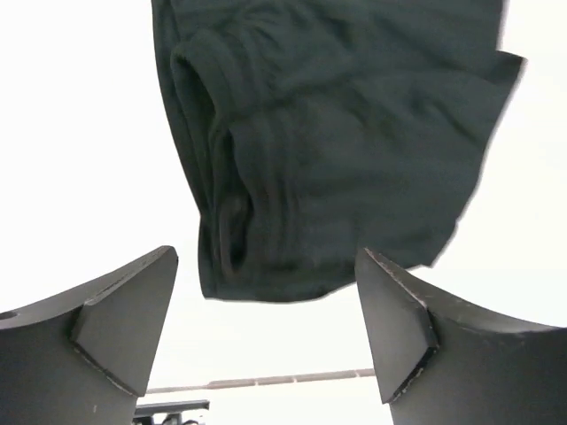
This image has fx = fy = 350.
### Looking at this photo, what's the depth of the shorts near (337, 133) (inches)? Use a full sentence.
Looking through the camera, the shorts near (337, 133) is about 10.2in away.

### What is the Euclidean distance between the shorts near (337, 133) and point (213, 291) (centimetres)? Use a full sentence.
Point (213, 291) lies at a distance from the shorts near (337, 133) of about 18.8cm.

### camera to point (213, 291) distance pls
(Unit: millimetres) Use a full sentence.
Point (213, 291) sits 336mm from the camera.

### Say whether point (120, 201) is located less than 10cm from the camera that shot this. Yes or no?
No

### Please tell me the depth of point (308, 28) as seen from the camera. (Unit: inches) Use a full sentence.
The depth of point (308, 28) is 9.1in.

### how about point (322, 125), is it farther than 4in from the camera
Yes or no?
Yes

